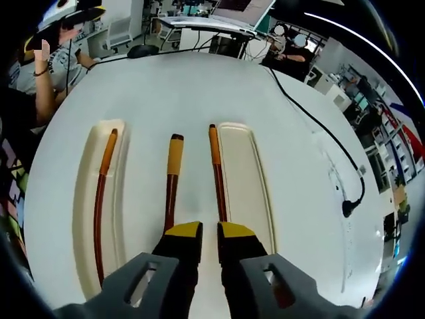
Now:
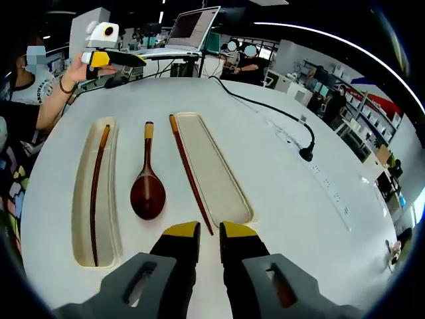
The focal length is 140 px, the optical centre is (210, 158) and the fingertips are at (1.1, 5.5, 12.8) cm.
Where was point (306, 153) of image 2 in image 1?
[347, 209]
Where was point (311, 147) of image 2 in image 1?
[356, 204]
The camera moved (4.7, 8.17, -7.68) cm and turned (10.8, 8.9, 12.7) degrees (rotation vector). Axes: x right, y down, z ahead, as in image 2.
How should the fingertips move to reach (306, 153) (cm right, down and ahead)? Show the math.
Same point in image 1: (347, 209)
Lens distortion: too large to triangulate
Depth ≈ 26.0 cm
Right of the camera ≈ 21.3 cm
Down from the camera ≈ -1.1 cm
From the fingertips = (right, down, depth) − fingertips = (21.3, -1.1, 26.0) − (1.1, 5.5, 12.8) = (20.2, -6.6, 13.2) cm
Is that point where the fingertips would close? no
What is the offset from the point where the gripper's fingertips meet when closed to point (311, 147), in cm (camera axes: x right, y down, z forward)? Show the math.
Same point in image 1: (356, 204)
Lens distortion: too large to triangulate
Depth ≈ 25.0 cm
Right of the camera ≈ 22.3 cm
Down from the camera ≈ -2.6 cm
From the fingertips = (right, down, depth) − fingertips = (22.3, -2.6, 25.0) − (1.1, 5.5, 12.8) = (21.2, -8.1, 12.2) cm
Is that point where the fingertips would close? no
